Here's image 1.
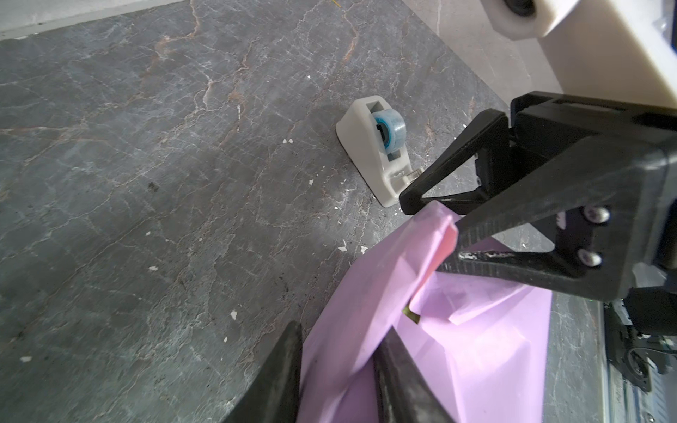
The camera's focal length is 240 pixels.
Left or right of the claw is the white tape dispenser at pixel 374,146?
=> I'm going with right.
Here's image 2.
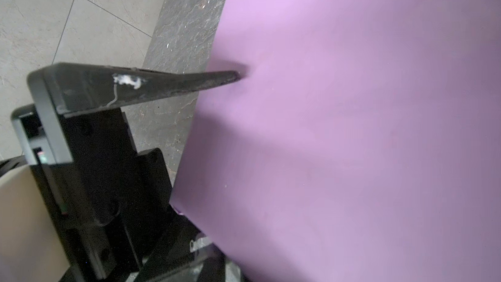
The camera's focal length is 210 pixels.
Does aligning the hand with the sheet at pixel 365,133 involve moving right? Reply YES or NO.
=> YES
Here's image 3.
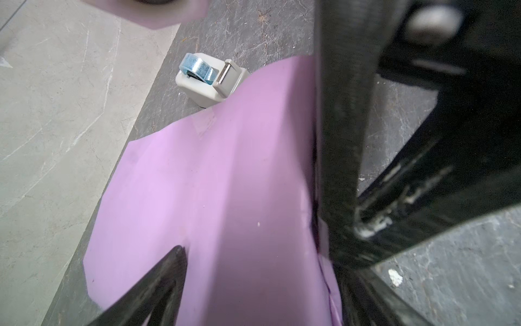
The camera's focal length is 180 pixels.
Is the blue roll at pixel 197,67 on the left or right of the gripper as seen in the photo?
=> The answer is left.
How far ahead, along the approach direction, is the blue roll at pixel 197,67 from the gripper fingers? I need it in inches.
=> 7.8 in.
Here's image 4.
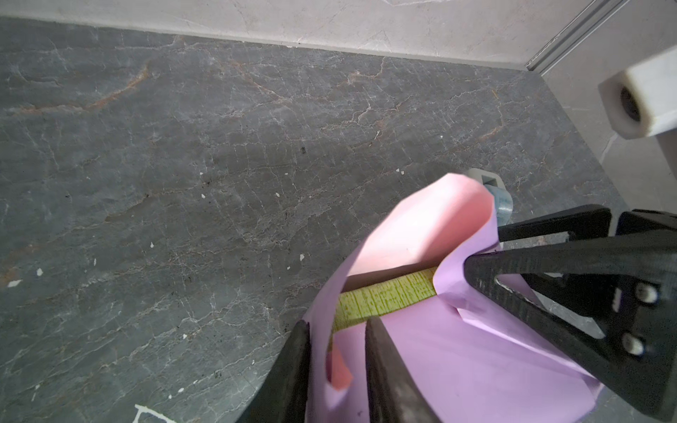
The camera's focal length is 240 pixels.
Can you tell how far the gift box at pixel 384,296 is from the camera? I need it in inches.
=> Approximately 4.5 in.
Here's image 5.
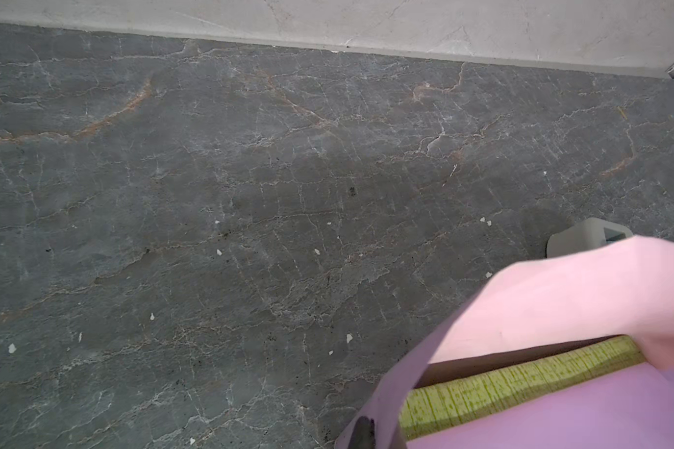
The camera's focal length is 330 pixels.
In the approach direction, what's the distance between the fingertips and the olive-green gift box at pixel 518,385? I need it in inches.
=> It's 1.1 in.
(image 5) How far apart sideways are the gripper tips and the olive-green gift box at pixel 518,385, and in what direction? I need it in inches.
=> It comes to 2.1 in right.
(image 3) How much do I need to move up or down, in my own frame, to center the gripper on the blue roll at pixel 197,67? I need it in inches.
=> I'd say 3.0 in up.
